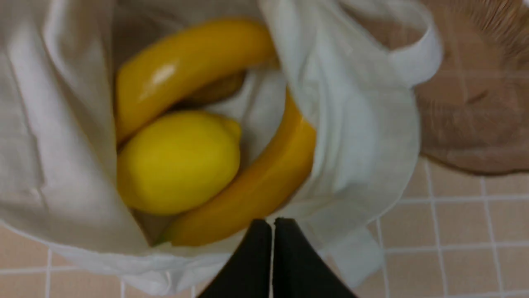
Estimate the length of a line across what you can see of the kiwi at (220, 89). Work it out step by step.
Physical span ~ 5.6 cm
Endpoints: (180, 107), (244, 79)
Span in the image = sqrt((244 - 180)**2 + (107 - 79)**2) = 70 px
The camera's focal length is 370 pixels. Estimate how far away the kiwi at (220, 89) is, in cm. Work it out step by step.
Depth = focal length * physical span / span in the image = 370 * 5.6 / 70 = 29.6 cm
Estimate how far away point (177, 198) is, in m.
0.220
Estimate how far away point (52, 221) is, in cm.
16.5
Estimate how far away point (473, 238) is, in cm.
30.9
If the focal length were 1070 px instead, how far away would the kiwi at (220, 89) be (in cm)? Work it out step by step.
Depth = focal length * physical span / span in the image = 1070 * 5.6 / 70 = 85.6 cm
